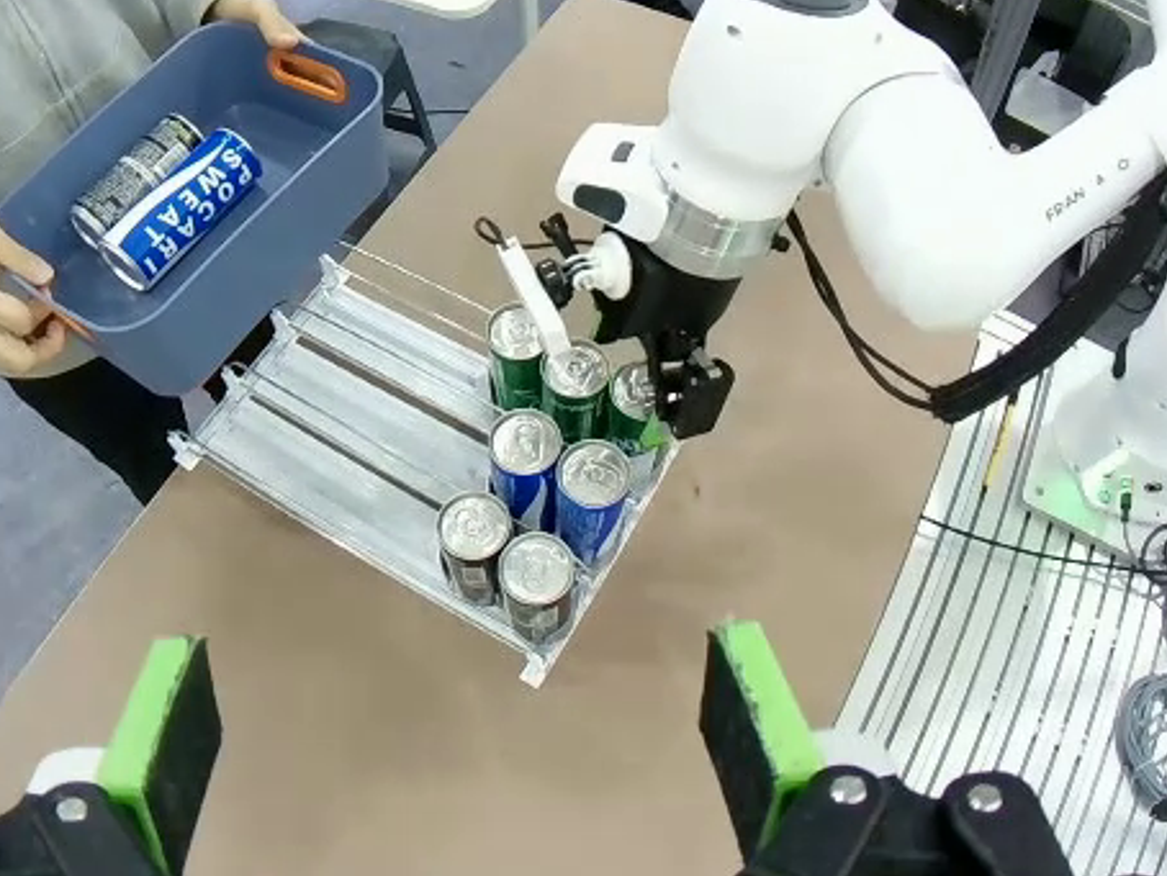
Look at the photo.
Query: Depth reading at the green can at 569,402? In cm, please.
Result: 66.7cm
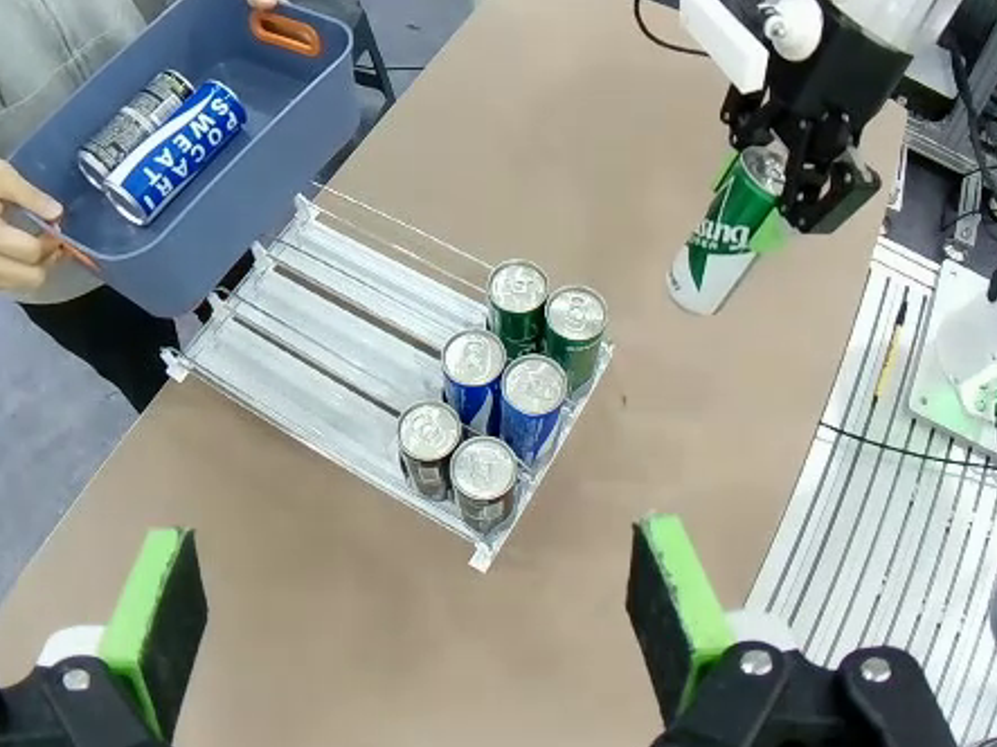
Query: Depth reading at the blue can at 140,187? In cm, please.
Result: 64.0cm
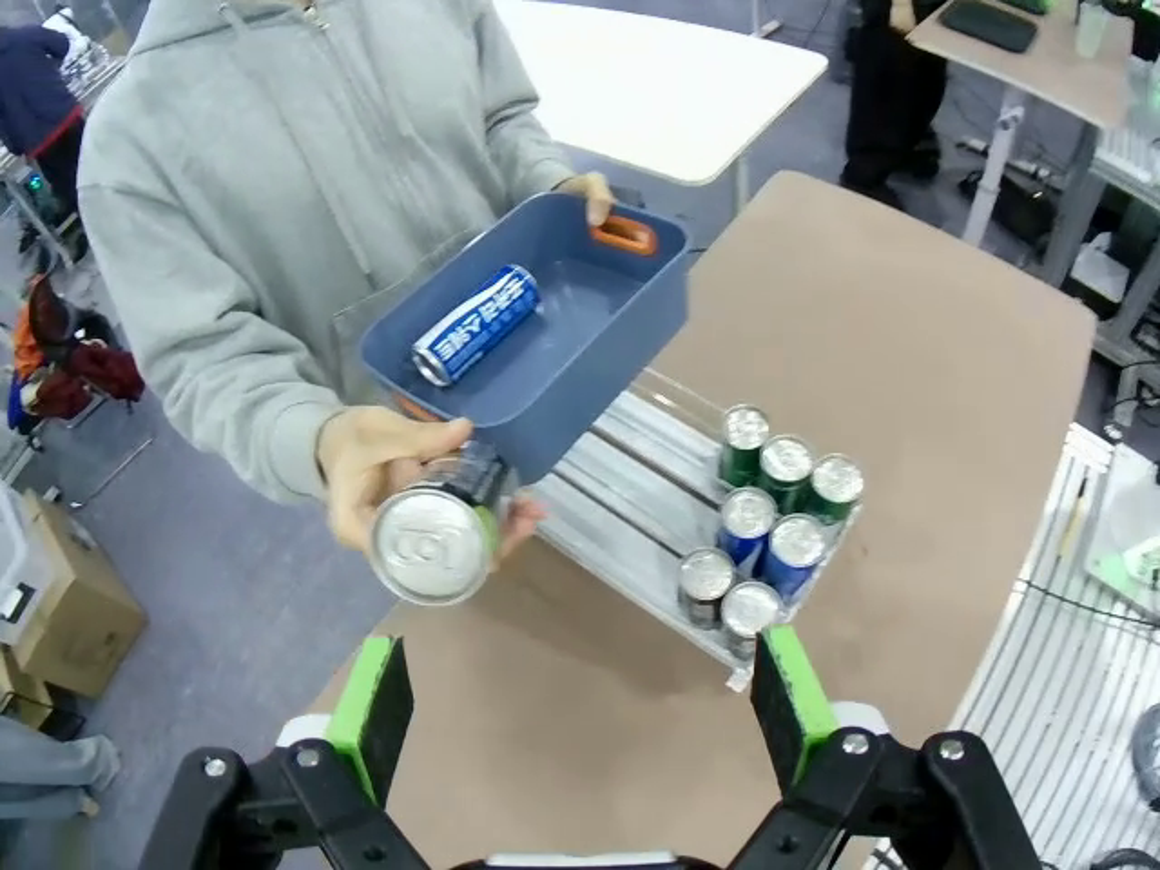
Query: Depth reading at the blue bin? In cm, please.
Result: 46.9cm
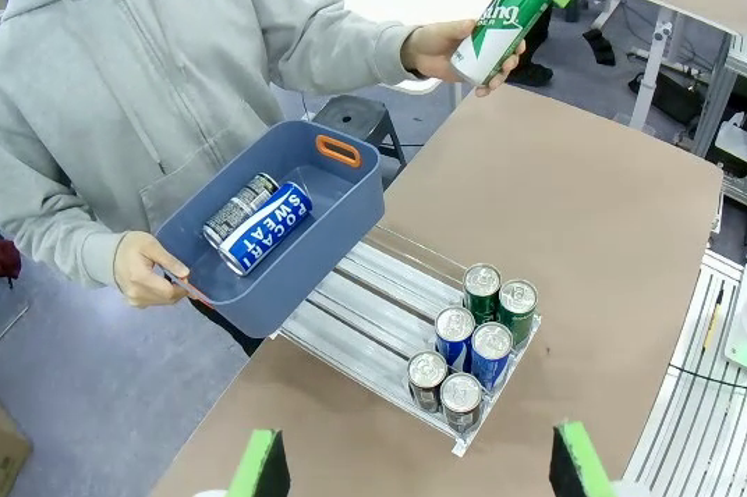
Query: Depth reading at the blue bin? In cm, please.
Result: 70.1cm
